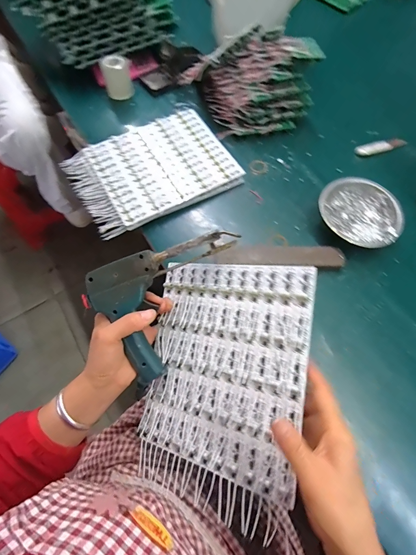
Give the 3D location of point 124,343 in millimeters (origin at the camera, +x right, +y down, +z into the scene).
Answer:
(-98, 78, 341)

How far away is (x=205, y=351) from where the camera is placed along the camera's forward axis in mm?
344

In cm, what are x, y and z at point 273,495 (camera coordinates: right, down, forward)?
(6.3, 20.9, 27.7)

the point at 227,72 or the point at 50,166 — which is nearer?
the point at 227,72

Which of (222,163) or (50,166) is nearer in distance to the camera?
(222,163)

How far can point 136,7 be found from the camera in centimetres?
61.2

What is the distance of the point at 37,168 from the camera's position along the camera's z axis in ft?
2.84

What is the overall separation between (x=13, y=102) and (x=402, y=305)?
975 mm

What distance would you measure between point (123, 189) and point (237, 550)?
534 mm

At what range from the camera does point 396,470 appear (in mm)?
349

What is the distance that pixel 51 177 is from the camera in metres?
0.91

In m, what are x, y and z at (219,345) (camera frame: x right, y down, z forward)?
(0.013, 0.080, 0.339)

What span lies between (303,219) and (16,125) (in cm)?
73.3

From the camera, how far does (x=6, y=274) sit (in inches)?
47.58

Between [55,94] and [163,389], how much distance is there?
28.45 inches

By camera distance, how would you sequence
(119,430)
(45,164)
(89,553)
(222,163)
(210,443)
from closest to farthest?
(89,553), (210,443), (119,430), (222,163), (45,164)

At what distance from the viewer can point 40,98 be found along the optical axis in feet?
2.93

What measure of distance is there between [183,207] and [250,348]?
11.60 inches

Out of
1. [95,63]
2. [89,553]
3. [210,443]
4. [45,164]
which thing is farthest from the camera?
[45,164]

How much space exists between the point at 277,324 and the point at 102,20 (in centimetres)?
72.8

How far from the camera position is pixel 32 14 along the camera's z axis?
0.59m

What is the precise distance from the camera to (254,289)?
33.2 centimetres

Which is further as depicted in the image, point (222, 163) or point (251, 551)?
point (222, 163)
